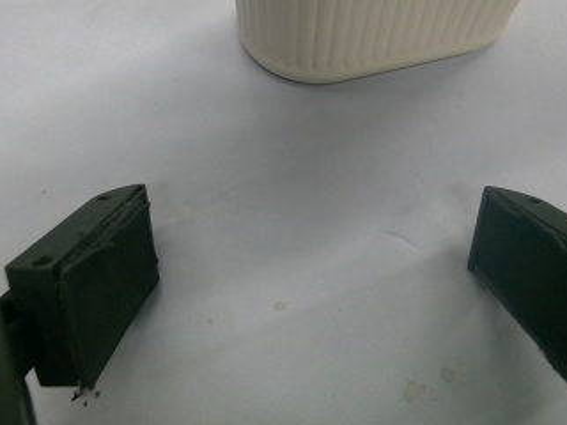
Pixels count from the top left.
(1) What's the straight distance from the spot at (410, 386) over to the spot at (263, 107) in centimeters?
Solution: 9.1 centimetres
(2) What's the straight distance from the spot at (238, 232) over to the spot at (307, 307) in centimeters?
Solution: 2.7 centimetres
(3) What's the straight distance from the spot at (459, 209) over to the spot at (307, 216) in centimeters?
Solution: 4.4 centimetres
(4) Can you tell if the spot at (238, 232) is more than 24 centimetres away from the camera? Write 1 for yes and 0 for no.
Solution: 0
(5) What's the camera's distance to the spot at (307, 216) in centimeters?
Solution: 10.8 centimetres
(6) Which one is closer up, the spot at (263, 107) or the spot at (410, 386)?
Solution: the spot at (410, 386)
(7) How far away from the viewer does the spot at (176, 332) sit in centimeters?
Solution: 9.5 centimetres
